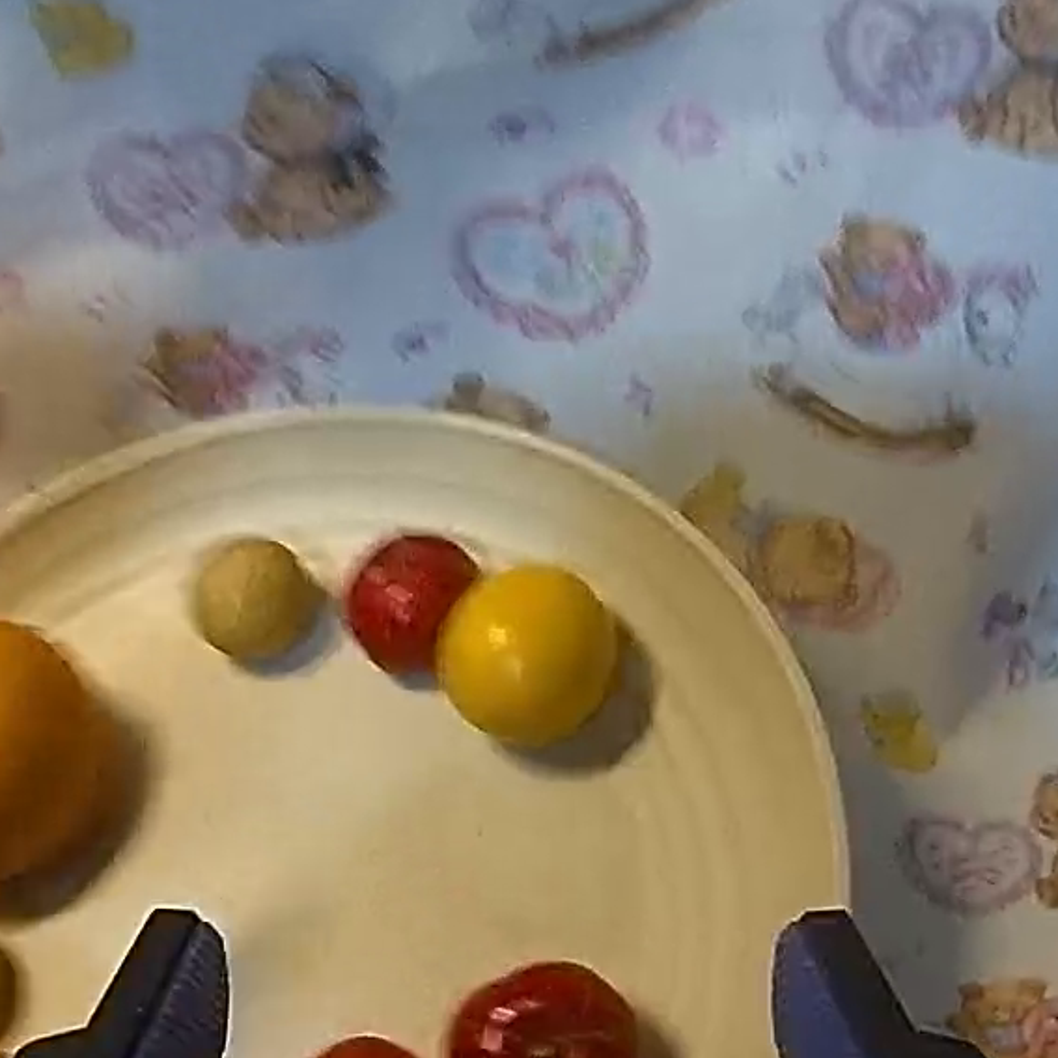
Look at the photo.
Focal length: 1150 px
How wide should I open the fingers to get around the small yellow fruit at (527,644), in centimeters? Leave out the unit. 2.9
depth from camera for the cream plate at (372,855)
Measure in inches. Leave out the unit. 7.5
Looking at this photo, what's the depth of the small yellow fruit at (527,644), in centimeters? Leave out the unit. 18.3
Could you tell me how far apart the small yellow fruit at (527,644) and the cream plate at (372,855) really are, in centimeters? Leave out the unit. 4.4
